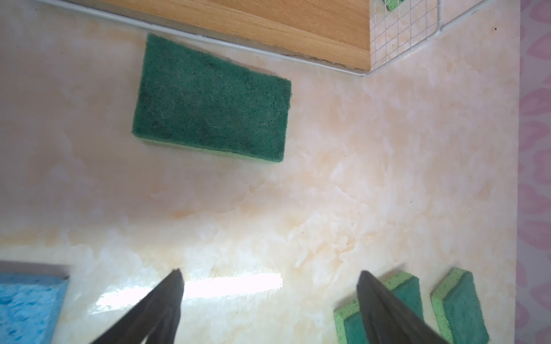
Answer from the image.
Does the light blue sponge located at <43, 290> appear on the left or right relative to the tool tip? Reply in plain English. To reach the light blue sponge located at <43, 290>, the hand has to go left.
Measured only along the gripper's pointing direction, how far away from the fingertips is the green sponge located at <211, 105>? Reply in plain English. The forward offset of the green sponge located at <211, 105> from the gripper's fingertips along the gripper's axis is 9.1 centimetres.
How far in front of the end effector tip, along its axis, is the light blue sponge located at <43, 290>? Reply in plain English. To be level with the light blue sponge located at <43, 290>, the gripper must still advance 1.3 centimetres.
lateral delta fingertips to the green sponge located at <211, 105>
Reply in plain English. The lateral shift required before the jaws line up with the green sponge located at <211, 105> is 4.5 centimetres left.
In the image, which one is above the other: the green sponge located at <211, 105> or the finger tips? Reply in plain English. The green sponge located at <211, 105> appears above the finger tips in the image.
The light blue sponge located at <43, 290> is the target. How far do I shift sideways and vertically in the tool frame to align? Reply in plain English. The sideways and vertical offset from the gripper's axis to the light blue sponge located at <43, 290> is 14.1 centimetres left and 2.8 centimetres down.
